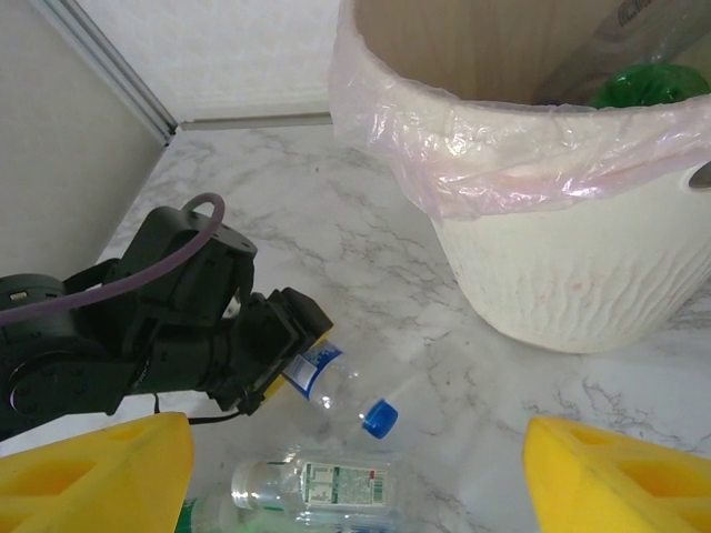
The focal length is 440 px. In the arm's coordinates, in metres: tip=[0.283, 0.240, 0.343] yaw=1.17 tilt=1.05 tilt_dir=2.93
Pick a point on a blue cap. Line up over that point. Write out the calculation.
Blue cap: pixel (380, 418)
Where the gripper would land: (487, 529)
Error right in the picture ~ -0.072 m
Error up in the picture ~ 0.081 m
Picture right, in the arm's axes = (cos(yaw), sin(yaw)) = (cos(1.17), sin(1.17)) = (0.390, 0.921)
Picture up, in the arm's axes = (-sin(yaw), cos(yaw)) = (-0.921, 0.390)
Move = error right * picture right + error up * picture up = -0.072 * (0.390, 0.921) + 0.081 * (-0.921, 0.390) = (-0.103, -0.035) m
Target = tip + move = (0.283, 0.240) + (-0.103, -0.035) = (0.180, 0.205) m
Distance to move = sqrt((-0.103)**2 + (-0.035)**2) = 0.109 m
Already lined up (within 0.02 m)? 0.109 >= 0.02, so no
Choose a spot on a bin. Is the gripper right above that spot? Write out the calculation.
Bin: pixel (578, 255)
Where the gripper would land: (487, 529)
Error right in the picture ~ 0.084 m
Error up in the picture ~ 0.117 m
Picture right, in the arm's axes = (cos(yaw), sin(yaw)) = (cos(1.17), sin(1.17)) = (0.390, 0.921)
Picture up, in the arm's axes = (-sin(yaw), cos(yaw)) = (-0.921, 0.390)
Move = error right * picture right + error up * picture up = 0.084 * (0.390, 0.921) + 0.117 * (-0.921, 0.390) = (-0.075, 0.123) m
Target = tip + move = (0.283, 0.240) + (-0.075, 0.123) = (0.208, 0.363) m
Distance to move = sqrt((-0.075)**2 + 0.123**2) = 0.144 m
Lined up (within 0.02 m)? 0.144 >= 0.02, so no
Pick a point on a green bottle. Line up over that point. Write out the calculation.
Green bottle: pixel (650, 83)
Where the gripper would land: (487, 529)
Error right in the picture ~ 0.143 m
Error up in the picture ~ 0.204 m
Picture right, in the arm's axes = (cos(yaw), sin(yaw)) = (cos(1.17), sin(1.17)) = (0.390, 0.921)
Picture up, in the arm's axes = (-sin(yaw), cos(yaw)) = (-0.921, 0.390)
Move = error right * picture right + error up * picture up = 0.143 * (0.390, 0.921) + 0.204 * (-0.921, 0.390) = (-0.132, 0.211) m
Target = tip + move = (0.283, 0.240) + (-0.132, 0.211) = (0.151, 0.451) m
Distance to move = sqrt((-0.132)**2 + 0.211**2) = 0.249 m
Already lined up (within 0.02 m)? 0.249 >= 0.02, so no
